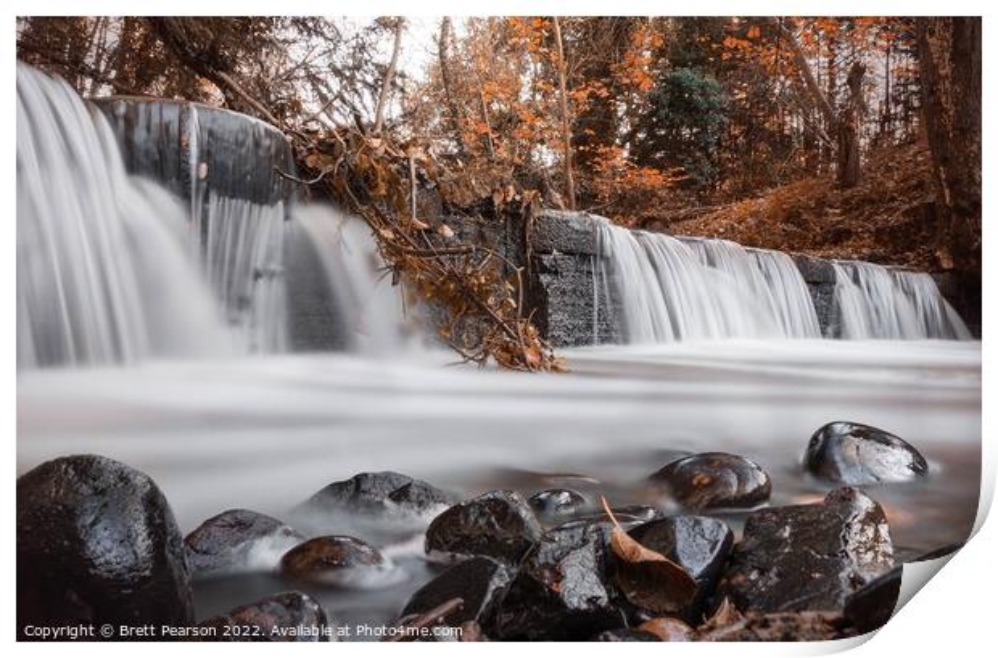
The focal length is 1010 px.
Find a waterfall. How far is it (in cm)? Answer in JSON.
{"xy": [97, 246], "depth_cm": 420.0}
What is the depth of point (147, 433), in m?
4.234
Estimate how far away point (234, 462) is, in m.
4.302
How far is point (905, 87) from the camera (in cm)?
472.5
